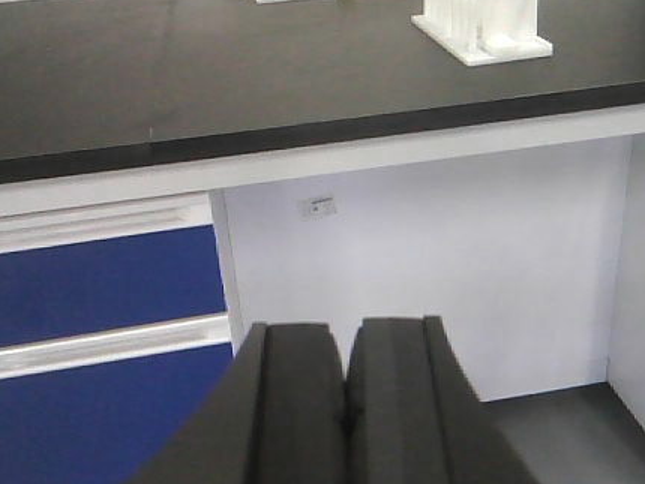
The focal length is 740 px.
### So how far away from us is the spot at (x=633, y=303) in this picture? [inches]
Roughly 49.5 in from the viewpoint.

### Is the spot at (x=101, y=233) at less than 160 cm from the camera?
yes

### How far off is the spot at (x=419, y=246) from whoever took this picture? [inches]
Estimated at 47.6 in.

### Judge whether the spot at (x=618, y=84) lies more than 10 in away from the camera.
yes

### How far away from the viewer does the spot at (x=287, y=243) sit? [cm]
Estimated at 117.1 cm.

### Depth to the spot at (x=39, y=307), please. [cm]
Depth: 75.6 cm.

